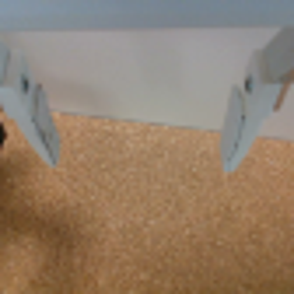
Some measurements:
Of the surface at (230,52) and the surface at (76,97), the surface at (230,52) is higher.
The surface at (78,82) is forty-five millimetres above the work surface.
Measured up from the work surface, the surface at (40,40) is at ninety-three millimetres.
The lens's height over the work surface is three hundred thirty-six millimetres.
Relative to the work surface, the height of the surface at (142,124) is zero millimetres.
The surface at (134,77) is sixty-two millimetres above the work surface.
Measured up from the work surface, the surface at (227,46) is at one hundred fourteen millimetres.
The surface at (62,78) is forty-seven millimetres above the work surface.
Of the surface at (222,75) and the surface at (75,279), the surface at (75,279) is lower.
